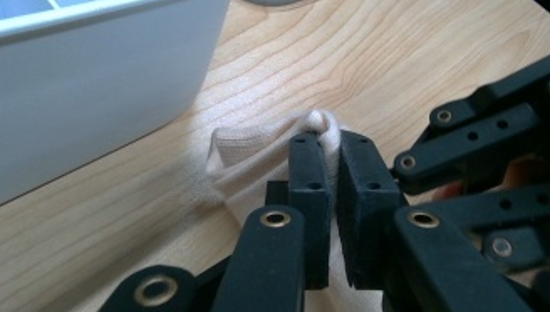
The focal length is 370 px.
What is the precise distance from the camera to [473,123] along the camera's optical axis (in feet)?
0.416

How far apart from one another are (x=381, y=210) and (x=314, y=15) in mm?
196

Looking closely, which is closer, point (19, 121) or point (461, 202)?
point (19, 121)

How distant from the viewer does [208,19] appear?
0.114 metres

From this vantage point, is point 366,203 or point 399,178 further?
point 399,178

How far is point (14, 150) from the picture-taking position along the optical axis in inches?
4.08

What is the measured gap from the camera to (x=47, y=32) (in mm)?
76

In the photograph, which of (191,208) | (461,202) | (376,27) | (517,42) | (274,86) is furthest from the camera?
(517,42)

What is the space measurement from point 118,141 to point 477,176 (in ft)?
0.446

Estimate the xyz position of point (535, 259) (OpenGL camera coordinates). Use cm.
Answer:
(7.4, -2.9, -10.1)

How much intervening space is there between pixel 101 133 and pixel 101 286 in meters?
0.051

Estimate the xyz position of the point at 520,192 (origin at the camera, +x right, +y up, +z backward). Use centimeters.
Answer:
(7.7, -1.1, -11.0)

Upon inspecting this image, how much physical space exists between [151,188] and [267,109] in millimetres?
69

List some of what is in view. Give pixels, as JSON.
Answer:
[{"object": "sock", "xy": [250, 148]}]

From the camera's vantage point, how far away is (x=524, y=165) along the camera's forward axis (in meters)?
0.131

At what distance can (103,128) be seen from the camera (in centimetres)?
12.6

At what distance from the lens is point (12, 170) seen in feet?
0.365

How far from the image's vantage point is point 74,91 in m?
0.099
